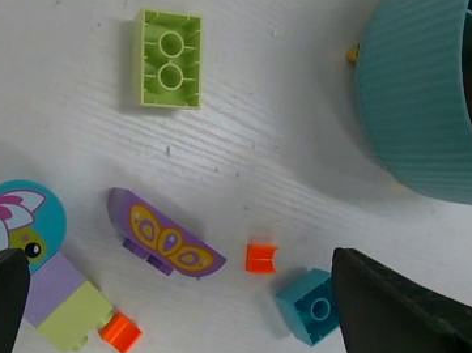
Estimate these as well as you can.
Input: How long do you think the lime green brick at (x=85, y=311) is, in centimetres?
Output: 3.1
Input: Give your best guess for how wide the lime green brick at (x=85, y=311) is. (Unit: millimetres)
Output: 19
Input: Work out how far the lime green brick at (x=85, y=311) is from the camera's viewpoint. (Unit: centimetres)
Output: 24.0
